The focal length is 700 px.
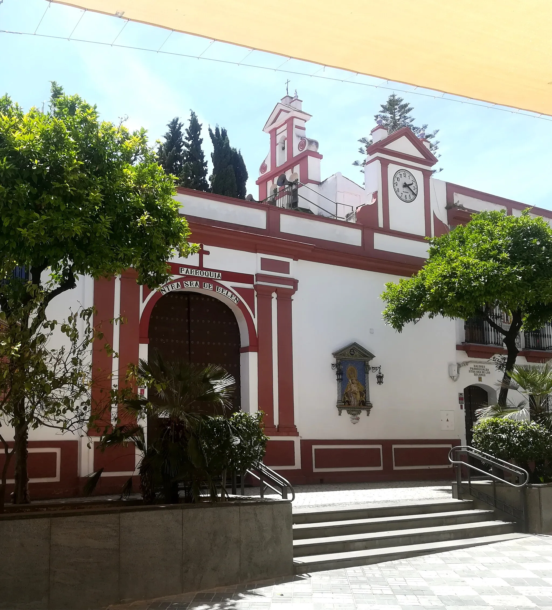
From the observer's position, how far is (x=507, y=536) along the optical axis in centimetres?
1042

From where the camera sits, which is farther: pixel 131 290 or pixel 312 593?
pixel 131 290

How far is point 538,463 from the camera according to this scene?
11.6 meters

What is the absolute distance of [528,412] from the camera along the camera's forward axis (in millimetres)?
12695

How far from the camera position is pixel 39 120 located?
802 centimetres

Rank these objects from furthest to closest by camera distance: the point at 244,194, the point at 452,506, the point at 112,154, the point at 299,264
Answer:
the point at 244,194 → the point at 299,264 → the point at 452,506 → the point at 112,154

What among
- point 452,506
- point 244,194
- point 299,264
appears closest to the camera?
point 452,506

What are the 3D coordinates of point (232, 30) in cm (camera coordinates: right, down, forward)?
(-41, -256, 649)

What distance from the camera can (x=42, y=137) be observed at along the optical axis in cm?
789

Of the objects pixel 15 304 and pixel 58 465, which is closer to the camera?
pixel 15 304

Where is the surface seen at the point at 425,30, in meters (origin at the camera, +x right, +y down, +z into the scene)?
(1.39, -2.55, 6.48)

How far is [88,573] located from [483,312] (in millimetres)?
10331

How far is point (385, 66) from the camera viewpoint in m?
7.05

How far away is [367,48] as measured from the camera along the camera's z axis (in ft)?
22.2

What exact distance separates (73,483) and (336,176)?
1371cm

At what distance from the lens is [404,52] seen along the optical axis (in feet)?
22.4

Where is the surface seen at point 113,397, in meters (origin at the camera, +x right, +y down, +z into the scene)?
(-1.78, 1.01, 7.61)

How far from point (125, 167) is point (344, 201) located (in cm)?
1411

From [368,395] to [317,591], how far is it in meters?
8.34

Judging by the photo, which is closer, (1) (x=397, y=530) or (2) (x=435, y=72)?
(2) (x=435, y=72)

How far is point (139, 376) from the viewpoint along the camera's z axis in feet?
26.1

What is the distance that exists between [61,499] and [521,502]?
23.9 ft

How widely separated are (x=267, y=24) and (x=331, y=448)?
10063 mm
